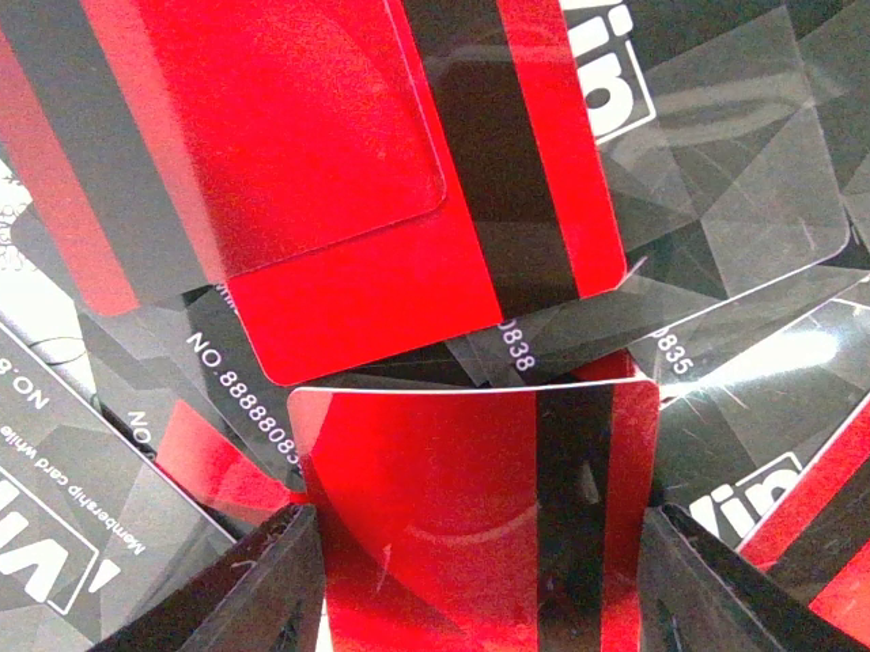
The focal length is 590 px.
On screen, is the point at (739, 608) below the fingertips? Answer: Yes
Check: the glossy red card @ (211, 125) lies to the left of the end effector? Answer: Yes
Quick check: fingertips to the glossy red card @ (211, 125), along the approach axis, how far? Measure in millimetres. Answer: 8
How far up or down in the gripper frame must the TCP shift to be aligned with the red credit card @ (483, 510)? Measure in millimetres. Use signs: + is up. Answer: 7
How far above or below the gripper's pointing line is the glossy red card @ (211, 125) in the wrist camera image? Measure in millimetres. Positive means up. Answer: 63
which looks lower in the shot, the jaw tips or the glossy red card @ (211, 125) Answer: The jaw tips
